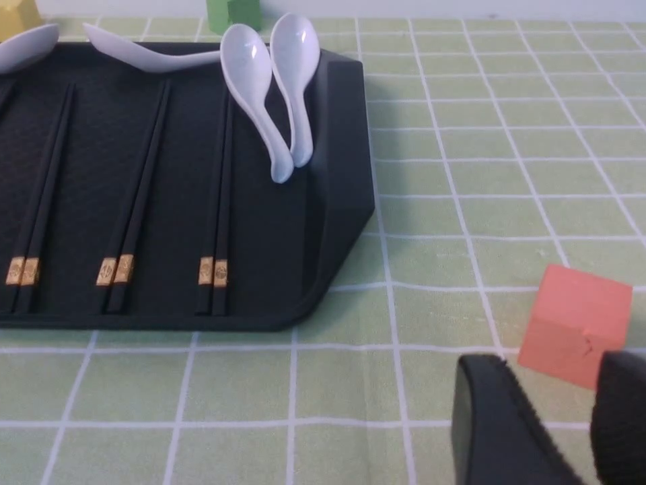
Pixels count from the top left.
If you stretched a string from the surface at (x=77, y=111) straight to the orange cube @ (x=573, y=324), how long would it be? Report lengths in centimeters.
37.6 centimetres
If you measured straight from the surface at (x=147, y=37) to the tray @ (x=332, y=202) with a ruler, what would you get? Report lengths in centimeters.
33.2 centimetres
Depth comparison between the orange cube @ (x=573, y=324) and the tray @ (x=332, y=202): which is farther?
the tray
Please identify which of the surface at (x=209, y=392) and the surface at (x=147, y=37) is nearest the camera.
the surface at (x=209, y=392)
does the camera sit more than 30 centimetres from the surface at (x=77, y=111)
yes
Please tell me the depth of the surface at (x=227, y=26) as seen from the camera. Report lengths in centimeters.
55.5 centimetres
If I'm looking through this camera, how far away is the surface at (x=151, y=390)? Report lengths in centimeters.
28.2 centimetres
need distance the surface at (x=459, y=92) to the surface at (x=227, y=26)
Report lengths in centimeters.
21.8 centimetres
